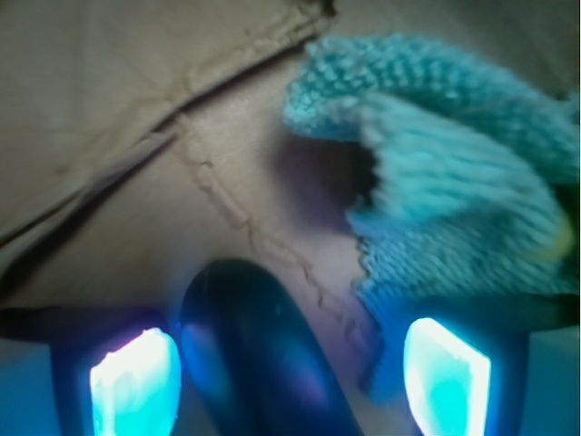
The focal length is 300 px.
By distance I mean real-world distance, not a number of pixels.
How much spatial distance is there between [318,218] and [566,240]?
0.047 meters

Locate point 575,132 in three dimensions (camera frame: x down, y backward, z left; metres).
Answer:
(-0.014, -0.041, -0.046)

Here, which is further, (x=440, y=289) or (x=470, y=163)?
(x=440, y=289)

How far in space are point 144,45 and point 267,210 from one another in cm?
4.3

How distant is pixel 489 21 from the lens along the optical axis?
66mm

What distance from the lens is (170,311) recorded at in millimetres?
65

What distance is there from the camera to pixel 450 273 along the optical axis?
0.198 feet

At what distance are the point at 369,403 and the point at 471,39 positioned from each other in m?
0.094

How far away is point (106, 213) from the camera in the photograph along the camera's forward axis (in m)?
0.062

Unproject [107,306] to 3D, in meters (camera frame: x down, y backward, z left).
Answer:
(0.018, -0.063, 0.037)

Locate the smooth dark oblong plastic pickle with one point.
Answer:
(255, 345)

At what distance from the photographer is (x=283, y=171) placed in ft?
0.221

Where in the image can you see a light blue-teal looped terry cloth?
(453, 183)

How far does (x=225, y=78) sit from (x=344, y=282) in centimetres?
5.3

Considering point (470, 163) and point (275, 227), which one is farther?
point (275, 227)

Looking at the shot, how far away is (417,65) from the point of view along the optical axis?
0.140 feet

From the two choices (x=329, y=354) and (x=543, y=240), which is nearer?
(x=543, y=240)

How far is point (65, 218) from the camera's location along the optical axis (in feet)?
0.197

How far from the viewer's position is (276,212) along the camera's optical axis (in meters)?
0.068
